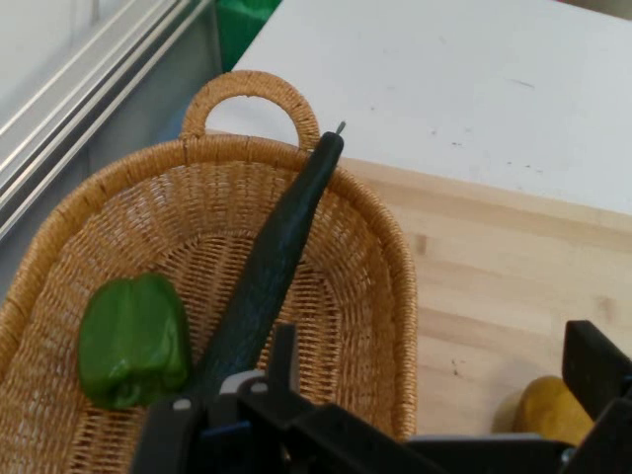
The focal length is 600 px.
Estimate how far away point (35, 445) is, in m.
0.381
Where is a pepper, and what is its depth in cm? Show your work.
Location: (132, 350)
Opposite edges: (121, 279), (141, 404)
Apparent size = sqrt((141 - 121)**2 + (404 - 279)**2) = 127 px
True size ~ 8.3 cm
Depth = focal length * true size / apparent size = 600 * 8.3 / 127 = 39.2 cm
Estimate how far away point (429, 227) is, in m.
0.521
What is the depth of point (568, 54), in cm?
67.4
